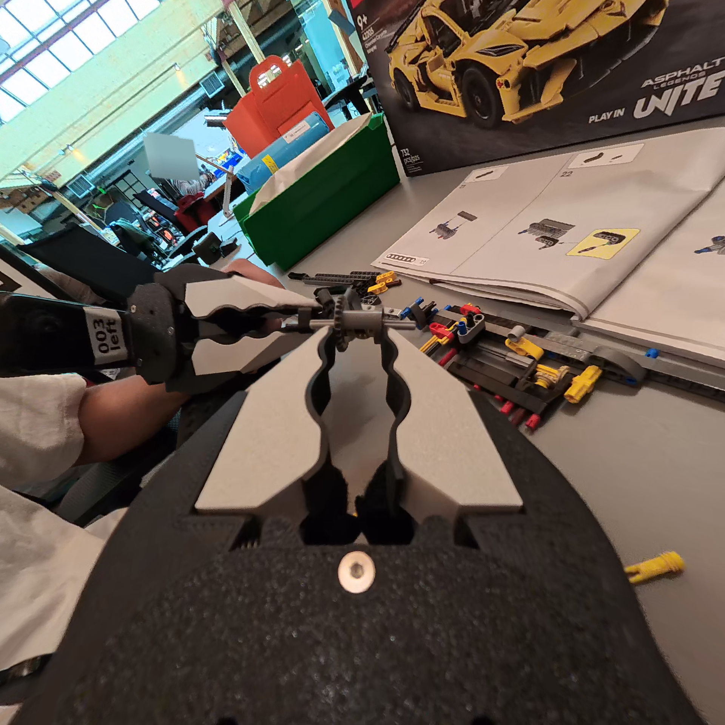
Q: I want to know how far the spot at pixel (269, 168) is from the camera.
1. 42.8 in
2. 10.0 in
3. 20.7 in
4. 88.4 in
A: 1
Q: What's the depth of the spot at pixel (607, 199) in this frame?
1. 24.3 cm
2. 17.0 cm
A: 1
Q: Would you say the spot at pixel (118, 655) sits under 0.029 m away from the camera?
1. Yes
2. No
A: 2
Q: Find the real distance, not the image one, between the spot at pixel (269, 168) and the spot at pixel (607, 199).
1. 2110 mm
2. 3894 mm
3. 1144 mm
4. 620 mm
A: 3
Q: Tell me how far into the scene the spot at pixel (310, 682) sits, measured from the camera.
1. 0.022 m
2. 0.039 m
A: 2
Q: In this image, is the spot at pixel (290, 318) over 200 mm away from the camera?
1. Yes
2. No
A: 1
